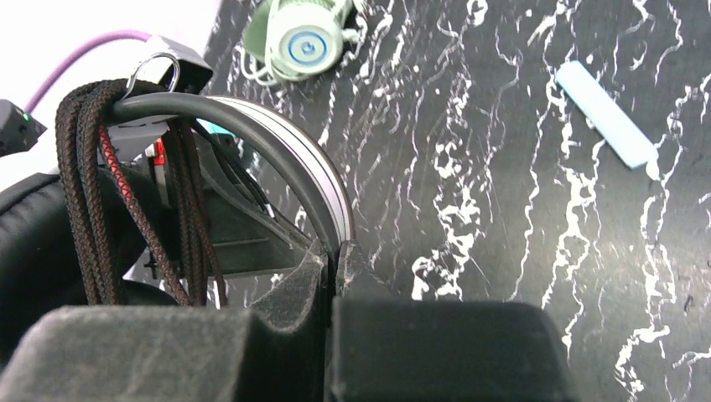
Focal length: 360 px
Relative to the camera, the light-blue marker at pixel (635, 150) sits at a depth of 308 millimeters.
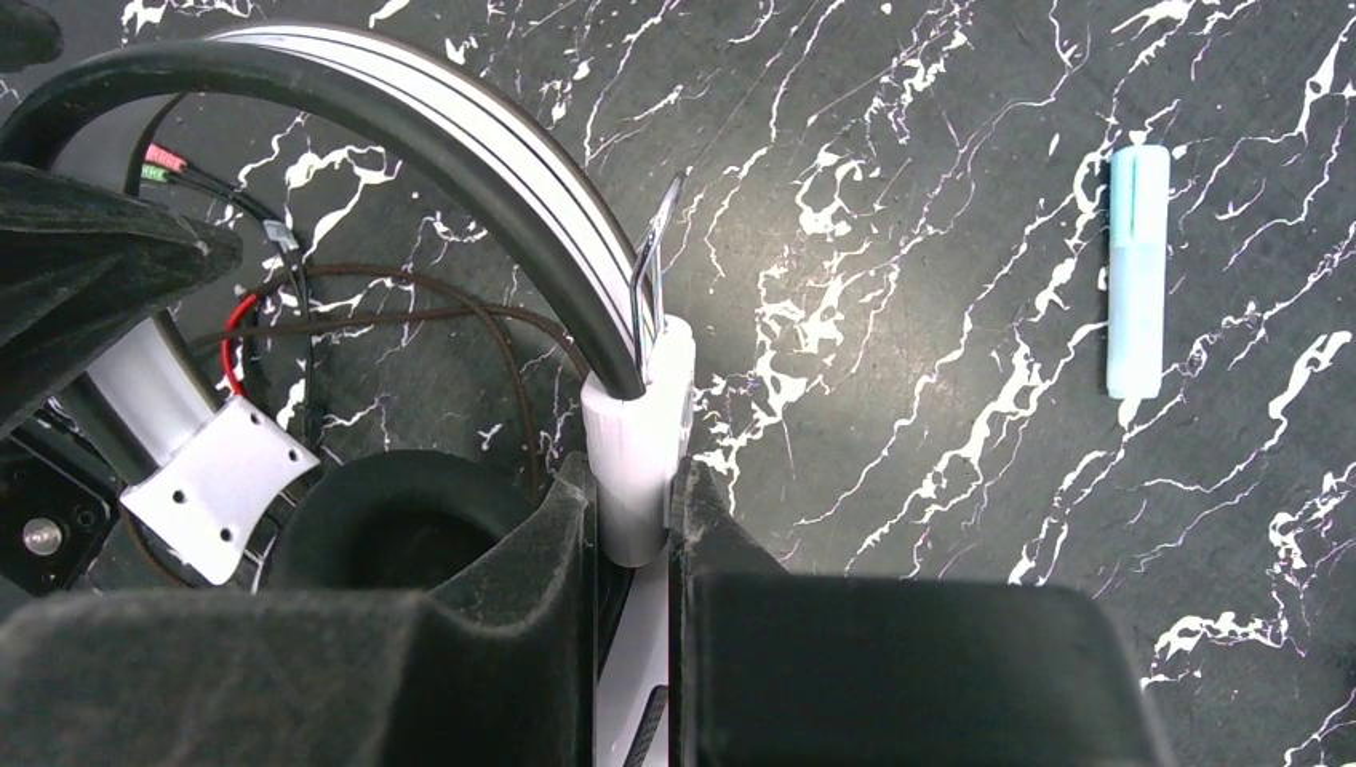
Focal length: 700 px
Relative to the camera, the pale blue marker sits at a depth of 323 millimeters.
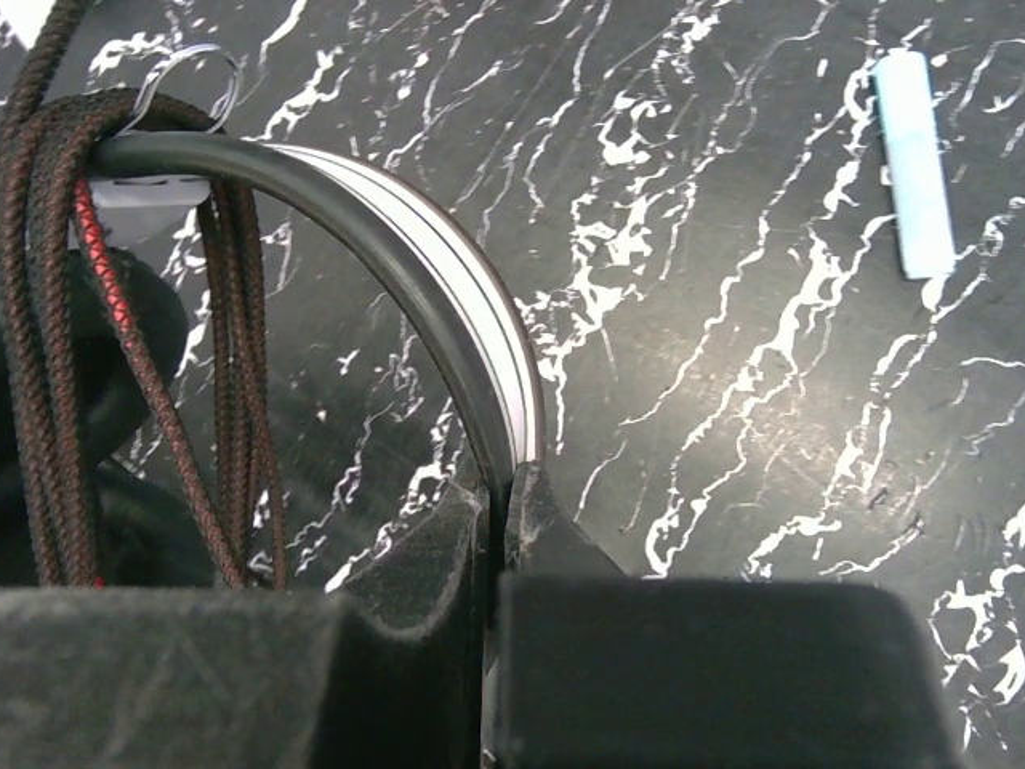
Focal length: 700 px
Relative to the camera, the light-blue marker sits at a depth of 355 millimeters.
